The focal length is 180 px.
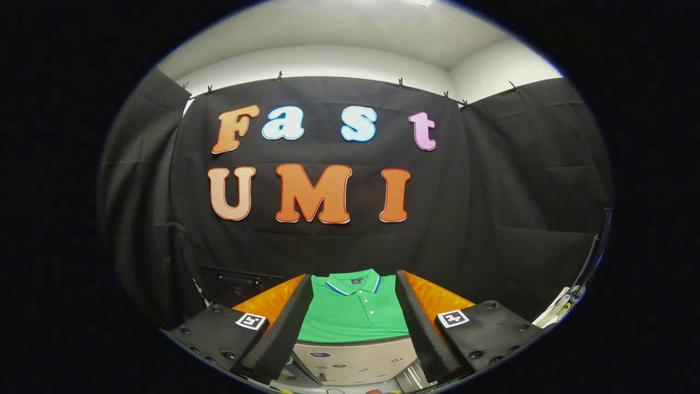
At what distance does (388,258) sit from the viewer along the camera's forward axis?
0.962 m

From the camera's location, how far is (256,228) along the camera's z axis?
820 millimetres

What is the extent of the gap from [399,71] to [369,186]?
1.266 meters

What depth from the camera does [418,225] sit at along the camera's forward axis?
0.991 meters

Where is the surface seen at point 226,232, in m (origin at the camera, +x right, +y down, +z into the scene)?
(-0.728, 0.214, 0.785)

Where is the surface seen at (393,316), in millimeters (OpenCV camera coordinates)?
(94, 327, 329)

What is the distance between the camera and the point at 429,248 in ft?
3.323

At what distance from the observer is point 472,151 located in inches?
41.35

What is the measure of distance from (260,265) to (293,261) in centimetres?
21.3

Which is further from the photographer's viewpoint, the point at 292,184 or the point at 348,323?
the point at 292,184

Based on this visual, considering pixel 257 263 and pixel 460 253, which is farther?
pixel 460 253

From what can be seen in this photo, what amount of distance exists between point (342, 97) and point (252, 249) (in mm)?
1141

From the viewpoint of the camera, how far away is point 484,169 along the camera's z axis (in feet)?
3.186

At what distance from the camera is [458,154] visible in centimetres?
106.5

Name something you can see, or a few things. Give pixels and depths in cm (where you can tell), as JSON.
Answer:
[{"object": "pale panel", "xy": [355, 358]}, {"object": "green polo shirt", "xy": [354, 314], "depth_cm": 34.6}]

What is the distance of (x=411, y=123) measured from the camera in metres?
0.993

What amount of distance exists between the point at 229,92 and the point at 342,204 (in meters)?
1.197

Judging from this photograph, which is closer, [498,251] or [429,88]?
[498,251]
